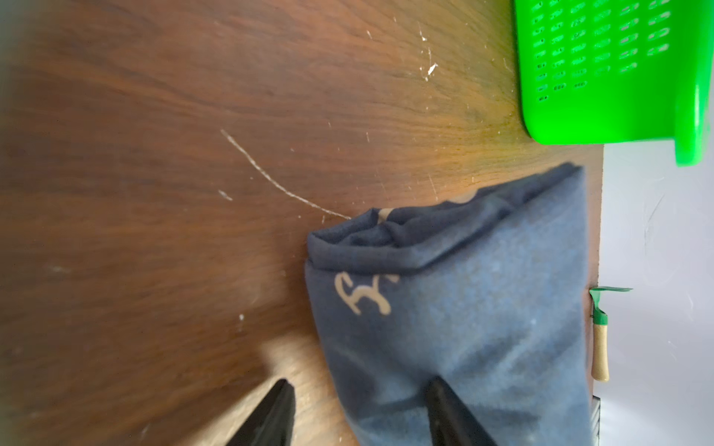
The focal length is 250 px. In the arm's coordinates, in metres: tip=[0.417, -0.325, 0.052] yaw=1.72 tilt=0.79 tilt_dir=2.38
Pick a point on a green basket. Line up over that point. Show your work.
Green basket: at (618, 115)
Going straight down, the gripper lands at: (356, 373)
Offset right in the image ≈ 0.206 m
Offset up in the image ≈ 0.127 m
Image right, in the arm's axes = (cos(yaw), sin(yaw)) = (cos(1.72), sin(1.72)) = (-0.149, 0.989)
Image up, in the arm's axes = (-sin(yaw), cos(yaw)) = (-0.989, -0.149)
Move = offset right × image right + offset up × image up = 0.206 × (-0.149, 0.989) + 0.127 × (-0.989, -0.149) = (-0.156, 0.185) m
Target = tip + move = (0.417, -0.325) + (-0.156, 0.185) = (0.261, -0.140) m
Length of the move = √((-0.156)² + 0.185²) = 0.242 m
Lined up before moving (within 0.02 m)? 0.242 ≥ 0.02, so no
